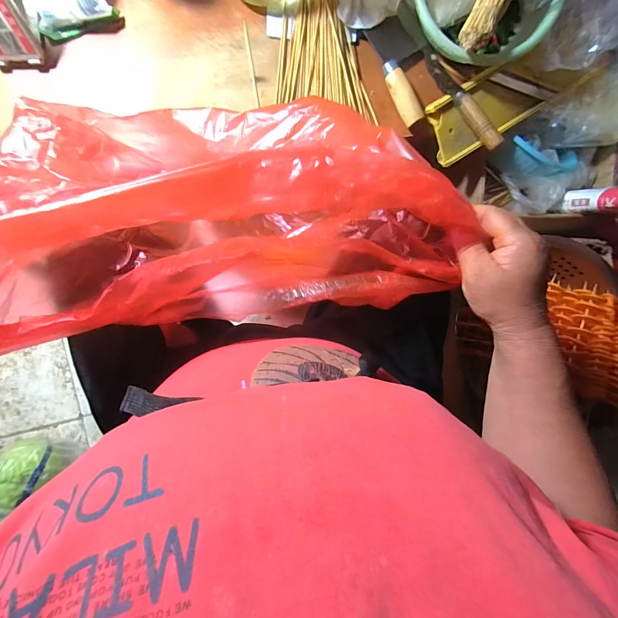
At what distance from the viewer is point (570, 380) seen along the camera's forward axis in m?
0.50

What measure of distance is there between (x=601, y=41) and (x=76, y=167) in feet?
2.40

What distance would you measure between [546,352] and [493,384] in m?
0.07

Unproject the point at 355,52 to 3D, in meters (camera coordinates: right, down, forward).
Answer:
(0.073, -0.400, 0.491)

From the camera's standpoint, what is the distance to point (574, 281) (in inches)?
26.00

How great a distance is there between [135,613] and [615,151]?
0.90 m

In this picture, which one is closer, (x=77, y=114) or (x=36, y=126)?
(x=36, y=126)

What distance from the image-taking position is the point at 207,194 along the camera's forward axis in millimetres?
255

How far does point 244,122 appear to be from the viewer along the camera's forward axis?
358 millimetres

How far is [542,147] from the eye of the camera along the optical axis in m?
0.58

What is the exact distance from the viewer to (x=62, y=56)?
0.46m

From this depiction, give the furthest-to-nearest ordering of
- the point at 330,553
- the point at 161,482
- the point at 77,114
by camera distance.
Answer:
the point at 77,114, the point at 161,482, the point at 330,553

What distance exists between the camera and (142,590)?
0.13m

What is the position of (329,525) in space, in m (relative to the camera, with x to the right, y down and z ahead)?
(0.009, 0.096, 0.139)

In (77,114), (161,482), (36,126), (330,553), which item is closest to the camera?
(330,553)

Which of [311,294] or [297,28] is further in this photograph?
[297,28]

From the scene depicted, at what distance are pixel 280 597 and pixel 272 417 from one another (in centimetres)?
8.0

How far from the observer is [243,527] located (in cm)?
14.0

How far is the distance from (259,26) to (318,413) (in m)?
0.58

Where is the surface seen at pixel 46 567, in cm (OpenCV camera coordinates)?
(-11.3, 11.1, 13.6)

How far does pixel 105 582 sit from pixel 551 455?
1.053 ft

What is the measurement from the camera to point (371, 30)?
482mm

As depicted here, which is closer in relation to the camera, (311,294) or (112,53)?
(311,294)
